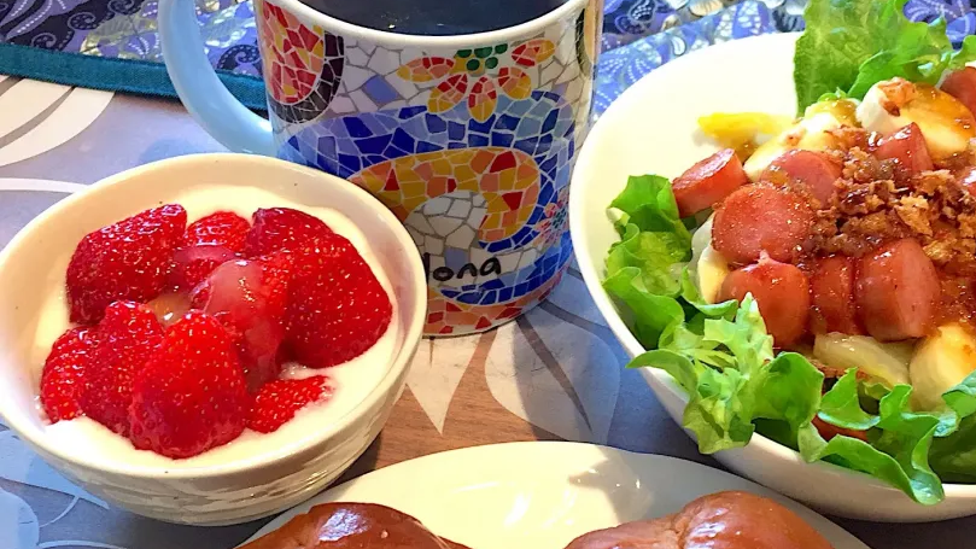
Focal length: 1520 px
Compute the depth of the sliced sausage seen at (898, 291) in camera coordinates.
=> 0.370 m
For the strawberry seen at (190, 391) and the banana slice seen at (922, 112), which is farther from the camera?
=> The banana slice
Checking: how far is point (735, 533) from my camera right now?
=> 0.329 m
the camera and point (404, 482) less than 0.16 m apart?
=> No
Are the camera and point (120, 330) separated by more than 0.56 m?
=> No
